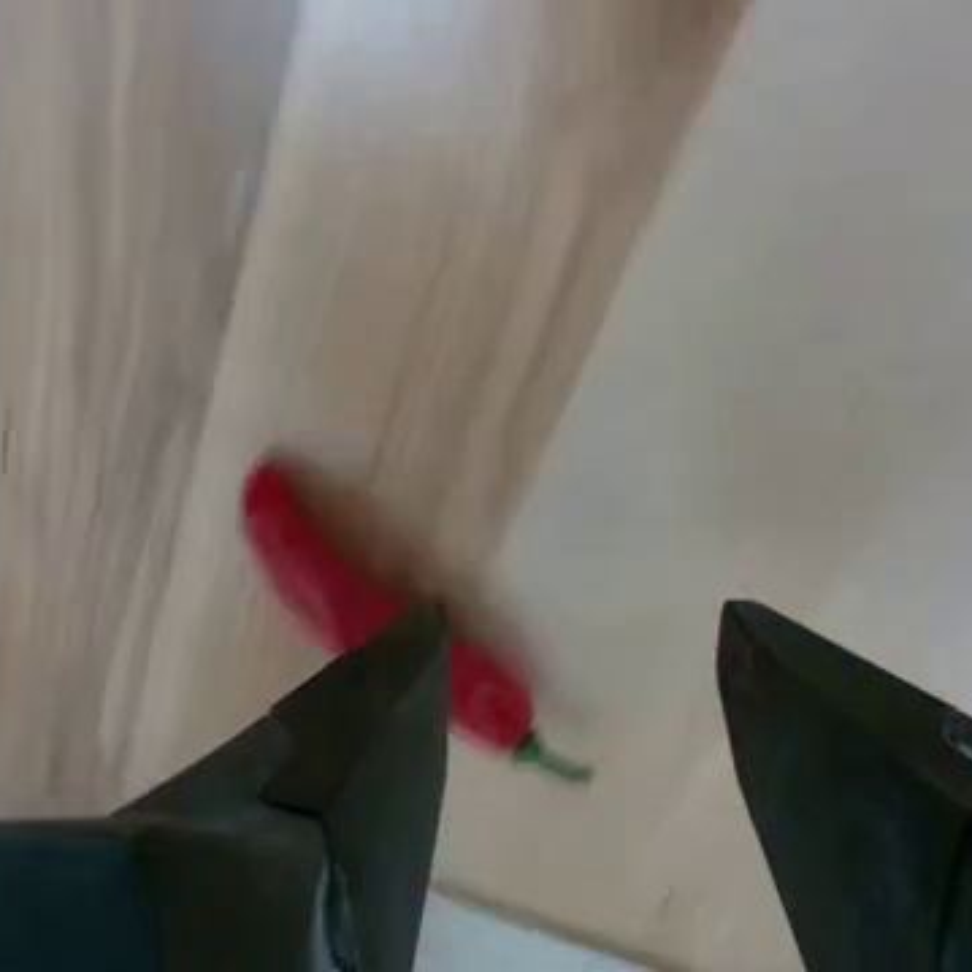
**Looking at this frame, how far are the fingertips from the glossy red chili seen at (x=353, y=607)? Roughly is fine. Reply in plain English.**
The gap between the jaw tips and the glossy red chili seen at (x=353, y=607) is about 3 cm.

